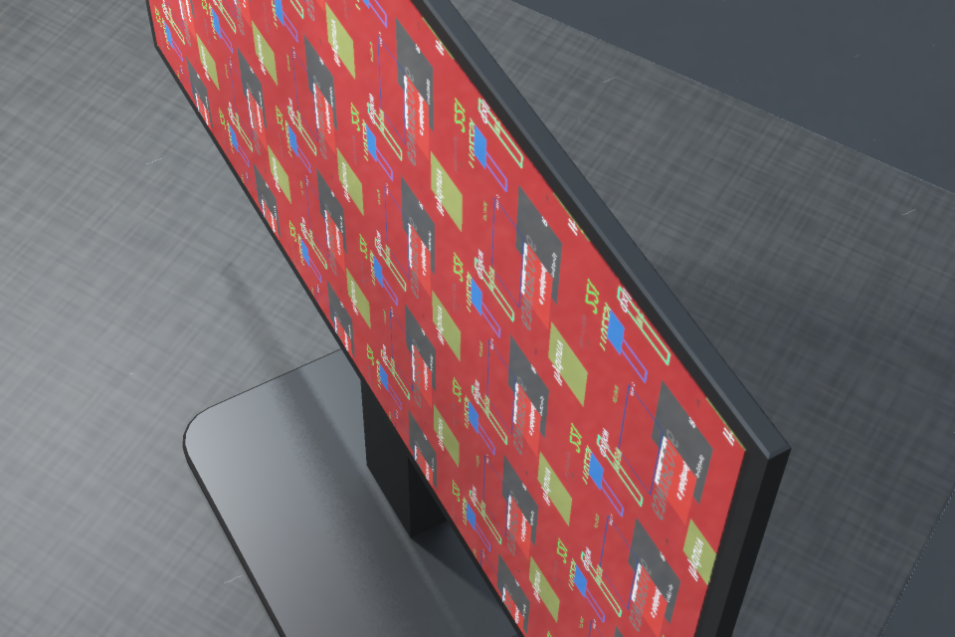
### Please identify which of the monitor at (458, 352) and the spot at (329, 486) is nearest the camera.
the monitor at (458, 352)

### Depth reading at the spot at (297, 393)?
105.1 cm

### which is nearer, the spot at (324, 456) or the spot at (442, 508)
the spot at (442, 508)

### Which object has the greater depth, the spot at (116, 419) or the spot at (307, 125)?
the spot at (116, 419)

### How far off is the spot at (17, 529) from whoever took this picture?
100.7 cm

